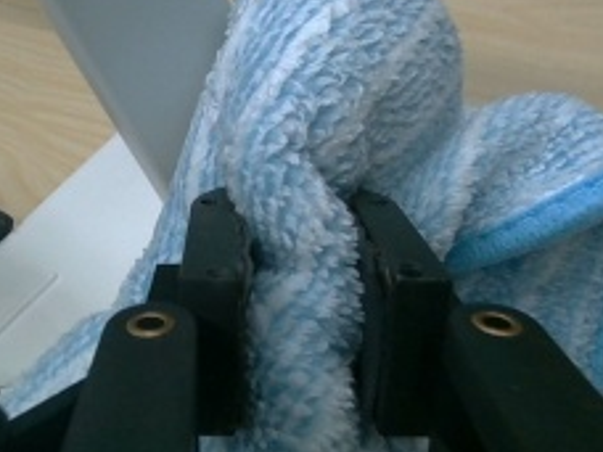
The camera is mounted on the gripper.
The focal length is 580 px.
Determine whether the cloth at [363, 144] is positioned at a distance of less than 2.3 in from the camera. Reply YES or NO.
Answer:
NO.
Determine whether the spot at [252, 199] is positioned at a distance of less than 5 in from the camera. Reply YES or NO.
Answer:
YES.
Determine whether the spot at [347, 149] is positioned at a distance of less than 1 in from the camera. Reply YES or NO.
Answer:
NO.
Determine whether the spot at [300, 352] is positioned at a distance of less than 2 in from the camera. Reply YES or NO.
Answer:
NO.
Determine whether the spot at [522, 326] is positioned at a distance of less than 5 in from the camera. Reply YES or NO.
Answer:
YES.
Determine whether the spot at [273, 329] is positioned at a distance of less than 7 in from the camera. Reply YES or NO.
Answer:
YES.
